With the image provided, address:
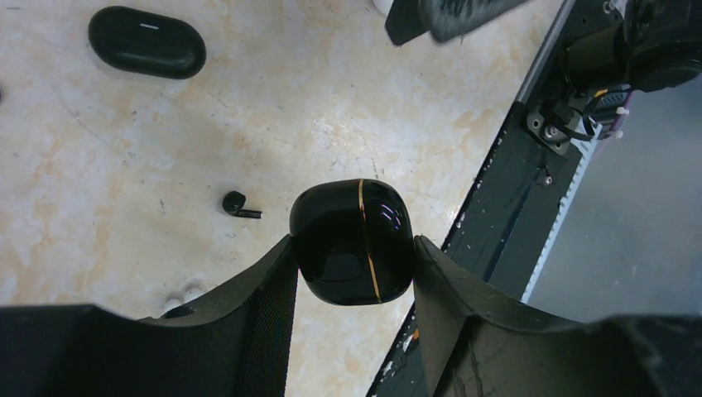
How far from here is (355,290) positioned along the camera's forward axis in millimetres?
129

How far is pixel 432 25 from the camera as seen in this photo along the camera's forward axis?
0.088 m

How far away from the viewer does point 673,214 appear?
0.501 m

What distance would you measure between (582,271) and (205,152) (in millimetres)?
436

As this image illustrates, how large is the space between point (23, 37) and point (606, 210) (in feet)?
1.888

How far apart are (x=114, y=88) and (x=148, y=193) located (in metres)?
0.074

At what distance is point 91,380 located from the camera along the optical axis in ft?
0.113

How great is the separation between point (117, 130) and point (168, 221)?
7.0cm

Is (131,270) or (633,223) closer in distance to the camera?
(131,270)

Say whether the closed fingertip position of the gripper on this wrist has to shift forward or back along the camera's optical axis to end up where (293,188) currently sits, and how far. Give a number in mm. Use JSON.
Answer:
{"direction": "forward", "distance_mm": 141}

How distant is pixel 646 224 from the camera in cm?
47.7

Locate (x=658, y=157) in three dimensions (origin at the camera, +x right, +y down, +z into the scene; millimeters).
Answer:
(412, -56, 483)

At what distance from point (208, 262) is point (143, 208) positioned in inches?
2.33

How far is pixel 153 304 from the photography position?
254mm

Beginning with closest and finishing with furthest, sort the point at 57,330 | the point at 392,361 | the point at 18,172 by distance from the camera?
the point at 57,330, the point at 18,172, the point at 392,361

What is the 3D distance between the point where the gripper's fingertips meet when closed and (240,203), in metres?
0.146

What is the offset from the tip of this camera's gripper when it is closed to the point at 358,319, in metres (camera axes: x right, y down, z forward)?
(0.001, 0.089, 0.170)

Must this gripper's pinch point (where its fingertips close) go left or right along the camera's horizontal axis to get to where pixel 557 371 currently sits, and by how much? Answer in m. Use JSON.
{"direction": "right", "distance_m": 0.026}

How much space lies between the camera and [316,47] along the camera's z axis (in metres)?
0.293

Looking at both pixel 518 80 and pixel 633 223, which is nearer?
pixel 518 80

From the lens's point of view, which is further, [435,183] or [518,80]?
[518,80]

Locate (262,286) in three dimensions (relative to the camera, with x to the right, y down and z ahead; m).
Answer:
(-0.024, 0.022, 0.091)

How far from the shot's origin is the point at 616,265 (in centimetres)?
45.4

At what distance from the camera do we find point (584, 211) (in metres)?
0.426

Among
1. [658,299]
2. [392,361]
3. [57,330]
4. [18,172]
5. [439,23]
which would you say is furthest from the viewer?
[658,299]

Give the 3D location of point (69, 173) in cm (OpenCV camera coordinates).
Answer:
(-18.7, -1.7, 23.1)

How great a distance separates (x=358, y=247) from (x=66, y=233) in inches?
8.63
